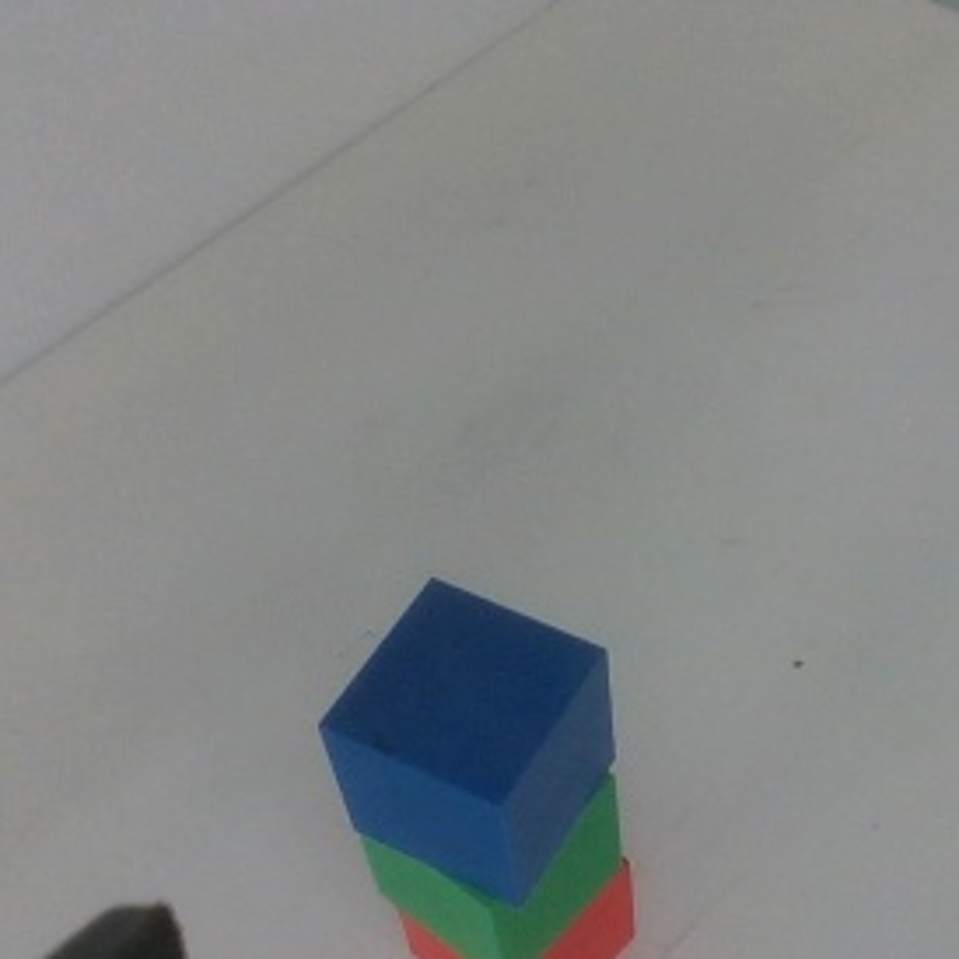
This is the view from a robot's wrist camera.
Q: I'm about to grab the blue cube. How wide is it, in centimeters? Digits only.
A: 6.7
